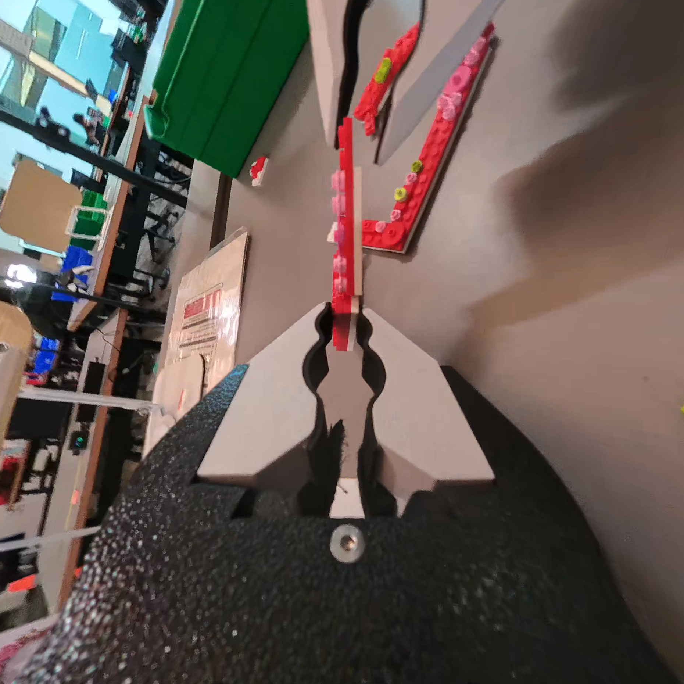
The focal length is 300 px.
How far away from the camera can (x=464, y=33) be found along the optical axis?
0.289 feet

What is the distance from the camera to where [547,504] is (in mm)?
59

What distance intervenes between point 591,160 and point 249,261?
0.297 m

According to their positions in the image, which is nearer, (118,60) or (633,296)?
(633,296)

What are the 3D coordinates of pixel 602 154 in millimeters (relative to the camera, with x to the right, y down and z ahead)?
(112, -81, 125)

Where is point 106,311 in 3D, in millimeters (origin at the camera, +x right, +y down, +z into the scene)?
(-1235, -165, 1555)

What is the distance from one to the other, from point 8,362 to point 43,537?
0.557 ft

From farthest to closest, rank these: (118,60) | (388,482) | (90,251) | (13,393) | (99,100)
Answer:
(99,100), (118,60), (90,251), (13,393), (388,482)

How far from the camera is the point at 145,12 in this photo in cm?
365.3

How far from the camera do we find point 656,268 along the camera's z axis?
0.108m

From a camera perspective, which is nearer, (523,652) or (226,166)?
(523,652)

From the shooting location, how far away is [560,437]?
0.118 m

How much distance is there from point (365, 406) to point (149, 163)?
2072 millimetres

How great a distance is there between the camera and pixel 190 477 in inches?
2.52

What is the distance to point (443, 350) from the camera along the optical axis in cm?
15.8

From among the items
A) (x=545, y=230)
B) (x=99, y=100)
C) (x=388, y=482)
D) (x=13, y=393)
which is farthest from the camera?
(x=99, y=100)

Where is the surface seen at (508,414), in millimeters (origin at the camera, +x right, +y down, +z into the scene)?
(74, 32, 132)

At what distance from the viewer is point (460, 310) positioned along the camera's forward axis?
15.5cm

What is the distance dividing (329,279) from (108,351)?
1.537 m

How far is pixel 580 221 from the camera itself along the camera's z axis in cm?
12.6

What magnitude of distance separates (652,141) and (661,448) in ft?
0.385

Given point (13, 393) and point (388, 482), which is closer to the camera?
point (388, 482)

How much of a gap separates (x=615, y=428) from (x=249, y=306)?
29.4cm
